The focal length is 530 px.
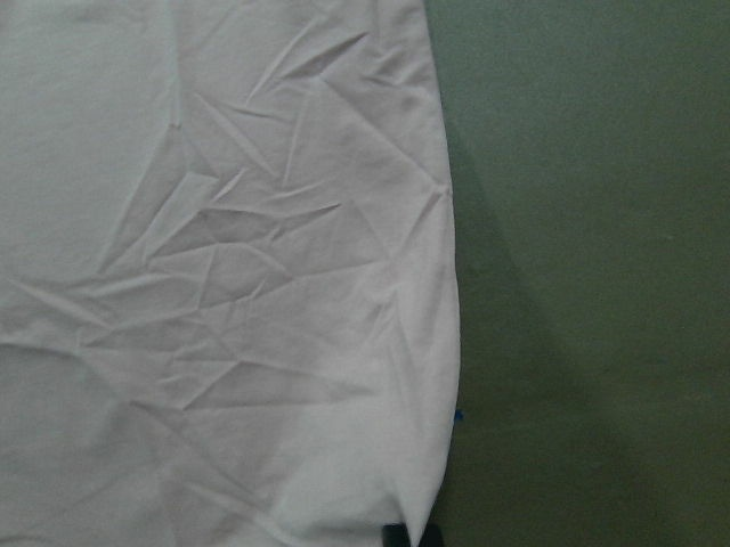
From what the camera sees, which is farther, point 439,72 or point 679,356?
point 439,72

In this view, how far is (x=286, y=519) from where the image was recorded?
207 mm

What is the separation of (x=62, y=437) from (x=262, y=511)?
9.2 cm

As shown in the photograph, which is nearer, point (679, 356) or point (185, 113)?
point (679, 356)

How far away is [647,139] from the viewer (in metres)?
0.206

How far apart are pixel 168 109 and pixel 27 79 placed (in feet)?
0.233

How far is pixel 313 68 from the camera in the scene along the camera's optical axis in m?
0.225

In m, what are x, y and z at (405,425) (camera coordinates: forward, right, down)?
(0.194, 0.014, 0.057)

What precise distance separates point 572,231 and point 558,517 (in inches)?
4.28

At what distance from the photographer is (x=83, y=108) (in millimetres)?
236

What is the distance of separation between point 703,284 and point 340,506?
0.528 ft

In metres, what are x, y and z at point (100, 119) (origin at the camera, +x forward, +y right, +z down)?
(0.234, -0.118, -0.068)

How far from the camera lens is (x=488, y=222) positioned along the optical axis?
21.1 cm

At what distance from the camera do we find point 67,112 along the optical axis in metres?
0.237

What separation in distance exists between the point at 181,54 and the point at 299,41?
0.053 m

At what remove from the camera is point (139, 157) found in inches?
9.07

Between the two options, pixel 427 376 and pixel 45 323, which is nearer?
pixel 427 376

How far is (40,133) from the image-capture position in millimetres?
237

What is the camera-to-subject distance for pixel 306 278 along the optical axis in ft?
0.712

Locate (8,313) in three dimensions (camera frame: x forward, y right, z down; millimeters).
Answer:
(231, -157, 19)

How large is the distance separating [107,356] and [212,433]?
0.186ft
